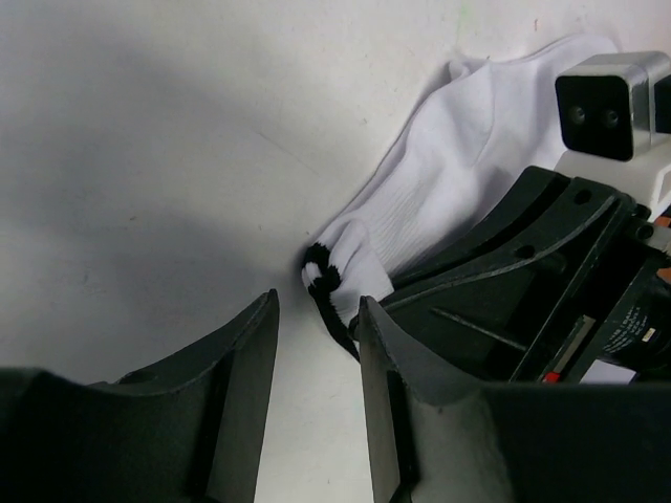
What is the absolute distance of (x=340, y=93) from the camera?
14.7 centimetres

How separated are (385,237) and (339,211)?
0.031 metres

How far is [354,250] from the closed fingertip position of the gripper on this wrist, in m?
0.026

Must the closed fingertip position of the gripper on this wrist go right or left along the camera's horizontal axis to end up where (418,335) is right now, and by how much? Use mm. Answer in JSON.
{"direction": "right", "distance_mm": 43}

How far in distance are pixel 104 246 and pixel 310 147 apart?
7.5 centimetres

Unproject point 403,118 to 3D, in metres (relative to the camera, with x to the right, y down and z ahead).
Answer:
(0.029, -0.057, 0.172)

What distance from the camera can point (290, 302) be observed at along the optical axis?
17.0 centimetres

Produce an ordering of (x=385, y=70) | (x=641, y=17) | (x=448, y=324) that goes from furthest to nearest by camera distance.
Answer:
(x=641, y=17)
(x=448, y=324)
(x=385, y=70)

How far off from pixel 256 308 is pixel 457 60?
14.1cm

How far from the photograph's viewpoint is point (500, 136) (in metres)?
0.227

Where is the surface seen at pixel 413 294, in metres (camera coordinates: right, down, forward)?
(0.033, 0.017, 0.172)

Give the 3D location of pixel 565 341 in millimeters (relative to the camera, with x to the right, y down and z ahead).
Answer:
(98, 37, 173)

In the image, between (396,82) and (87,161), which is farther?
(396,82)

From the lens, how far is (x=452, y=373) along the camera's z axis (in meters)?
0.079

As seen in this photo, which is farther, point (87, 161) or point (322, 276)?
point (322, 276)

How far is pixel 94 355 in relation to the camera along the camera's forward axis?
4.89 inches

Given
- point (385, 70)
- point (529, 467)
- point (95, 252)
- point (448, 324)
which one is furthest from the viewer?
point (448, 324)

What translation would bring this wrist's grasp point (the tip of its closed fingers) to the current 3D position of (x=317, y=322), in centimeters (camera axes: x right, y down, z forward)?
(-0.2, 1.3, 3.7)

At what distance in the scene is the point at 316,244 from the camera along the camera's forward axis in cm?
16.2

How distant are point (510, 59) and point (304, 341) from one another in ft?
0.569

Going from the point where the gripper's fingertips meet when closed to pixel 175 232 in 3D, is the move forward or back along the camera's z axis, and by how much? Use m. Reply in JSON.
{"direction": "back", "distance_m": 0.023}

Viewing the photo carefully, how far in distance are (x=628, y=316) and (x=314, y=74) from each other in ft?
0.582

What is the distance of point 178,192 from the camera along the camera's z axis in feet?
0.400

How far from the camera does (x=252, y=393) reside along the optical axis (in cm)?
10.6

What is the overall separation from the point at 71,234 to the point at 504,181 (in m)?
0.225

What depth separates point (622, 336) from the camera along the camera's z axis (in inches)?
7.63

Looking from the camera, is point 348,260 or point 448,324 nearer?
point 348,260
